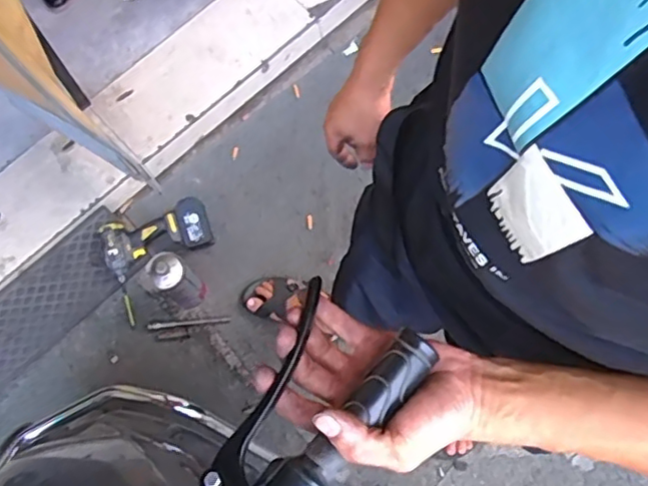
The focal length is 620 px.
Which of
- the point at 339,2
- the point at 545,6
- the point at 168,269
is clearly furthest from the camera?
the point at 339,2

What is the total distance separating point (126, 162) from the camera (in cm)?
131.6

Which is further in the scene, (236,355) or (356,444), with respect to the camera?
(236,355)

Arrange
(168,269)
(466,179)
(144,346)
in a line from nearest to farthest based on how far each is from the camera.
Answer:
(466,179)
(168,269)
(144,346)

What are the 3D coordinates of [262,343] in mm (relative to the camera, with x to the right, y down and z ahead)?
(-146, 238, 1486)

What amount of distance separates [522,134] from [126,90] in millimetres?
1510

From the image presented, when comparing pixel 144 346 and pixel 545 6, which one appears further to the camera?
pixel 144 346

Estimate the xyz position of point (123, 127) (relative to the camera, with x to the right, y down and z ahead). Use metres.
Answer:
(-0.509, -0.293, 1.582)

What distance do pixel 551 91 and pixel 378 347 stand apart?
0.848ft

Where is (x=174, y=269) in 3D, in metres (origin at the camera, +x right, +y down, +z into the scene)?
(-0.324, 0.056, 1.351)

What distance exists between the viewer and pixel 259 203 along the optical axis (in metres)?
1.594

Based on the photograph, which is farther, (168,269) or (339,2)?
(339,2)

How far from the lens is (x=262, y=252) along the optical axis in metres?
1.545

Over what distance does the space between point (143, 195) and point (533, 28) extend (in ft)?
4.794

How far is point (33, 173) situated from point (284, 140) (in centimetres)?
64.7

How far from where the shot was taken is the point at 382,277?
82.4cm

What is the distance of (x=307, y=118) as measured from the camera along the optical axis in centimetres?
165.8

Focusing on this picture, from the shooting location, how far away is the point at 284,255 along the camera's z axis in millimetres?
1534

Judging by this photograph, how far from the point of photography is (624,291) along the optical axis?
312 millimetres

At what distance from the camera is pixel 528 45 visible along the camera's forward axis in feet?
0.887

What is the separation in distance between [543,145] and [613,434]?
0.684 feet

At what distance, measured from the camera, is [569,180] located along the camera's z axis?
0.282m

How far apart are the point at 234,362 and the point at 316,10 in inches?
36.72
